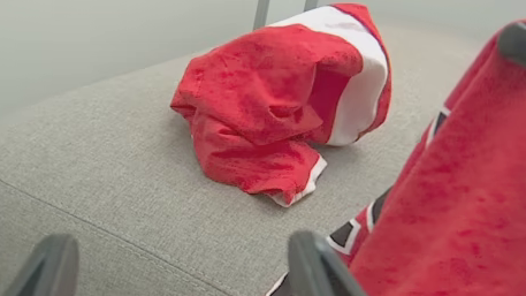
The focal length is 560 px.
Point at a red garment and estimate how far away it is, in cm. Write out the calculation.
Position in the image: (284, 91)
Opposite edges: (197, 153), (387, 59)
Apparent size = √((387 - 197)² + (153 - 59)²) = 212 px
Actual size ≈ 15.3 cm
Depth = focal length · actual size / apparent size = 560 · 15.3 / 212 = 40.4 cm
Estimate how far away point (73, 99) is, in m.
0.55
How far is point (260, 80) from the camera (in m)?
0.40
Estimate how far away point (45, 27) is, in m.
0.88
